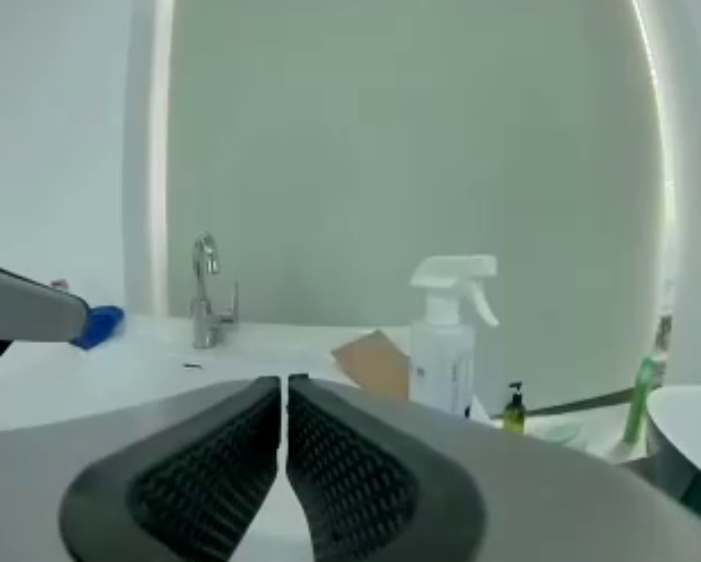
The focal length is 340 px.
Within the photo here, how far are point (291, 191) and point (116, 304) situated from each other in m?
0.569

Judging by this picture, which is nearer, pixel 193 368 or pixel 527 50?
pixel 193 368

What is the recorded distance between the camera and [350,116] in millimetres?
865

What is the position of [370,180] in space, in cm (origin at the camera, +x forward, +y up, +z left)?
(89.6, 27.0, -6.0)

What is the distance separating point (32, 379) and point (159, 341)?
0.958 feet

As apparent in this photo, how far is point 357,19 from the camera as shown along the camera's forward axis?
81.1 centimetres

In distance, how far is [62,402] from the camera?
1.542 ft

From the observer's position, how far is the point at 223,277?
0.945 metres

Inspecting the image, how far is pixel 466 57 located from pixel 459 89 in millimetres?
104

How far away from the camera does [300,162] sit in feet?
2.911

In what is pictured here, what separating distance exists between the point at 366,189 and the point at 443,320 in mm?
650

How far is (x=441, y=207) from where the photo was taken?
0.908 metres

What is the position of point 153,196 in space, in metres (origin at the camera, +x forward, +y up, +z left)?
(0.870, 0.236, 0.581)

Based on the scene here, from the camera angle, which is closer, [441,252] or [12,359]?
[12,359]

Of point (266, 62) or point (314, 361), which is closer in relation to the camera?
point (314, 361)

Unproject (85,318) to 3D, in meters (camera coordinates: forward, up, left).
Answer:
(0.151, -0.026, 0.140)

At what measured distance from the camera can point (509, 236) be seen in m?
0.922

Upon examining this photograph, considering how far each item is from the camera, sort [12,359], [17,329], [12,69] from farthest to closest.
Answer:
[12,69], [12,359], [17,329]

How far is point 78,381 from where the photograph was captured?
21.50 inches

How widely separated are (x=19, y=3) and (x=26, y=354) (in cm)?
128.5

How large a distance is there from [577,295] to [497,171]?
0.435 meters

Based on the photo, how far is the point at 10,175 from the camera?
0.711 m

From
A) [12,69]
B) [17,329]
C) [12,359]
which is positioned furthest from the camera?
[12,69]
